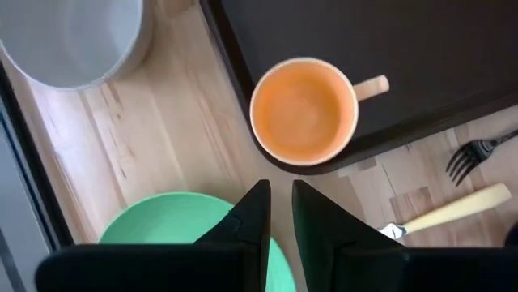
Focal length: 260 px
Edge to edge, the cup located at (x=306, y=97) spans 86 mm.
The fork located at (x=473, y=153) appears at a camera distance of 278 mm.
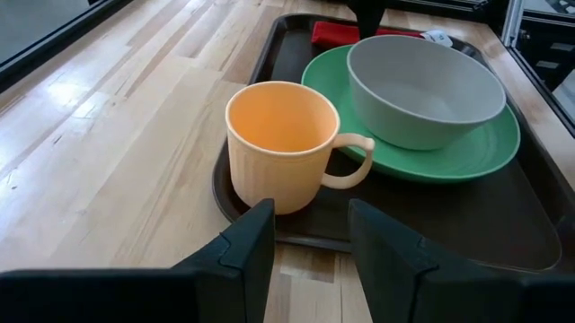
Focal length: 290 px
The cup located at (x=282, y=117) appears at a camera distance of 264 mm.
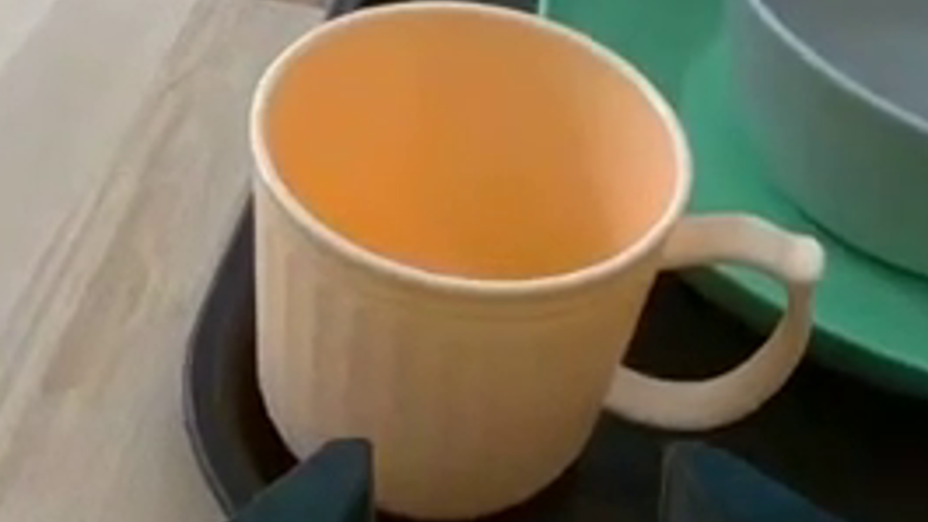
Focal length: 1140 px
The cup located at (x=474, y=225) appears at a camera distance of 280 mm.
